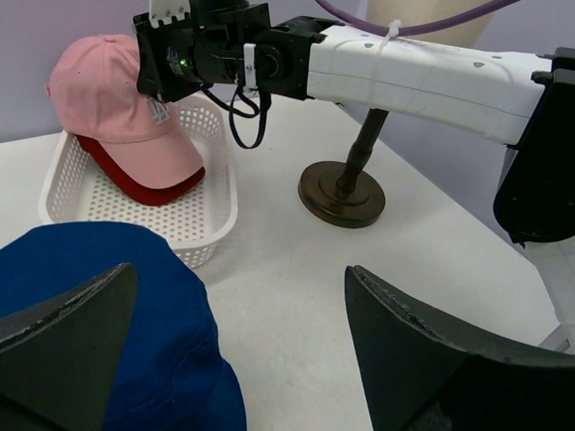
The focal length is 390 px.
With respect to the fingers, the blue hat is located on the left.
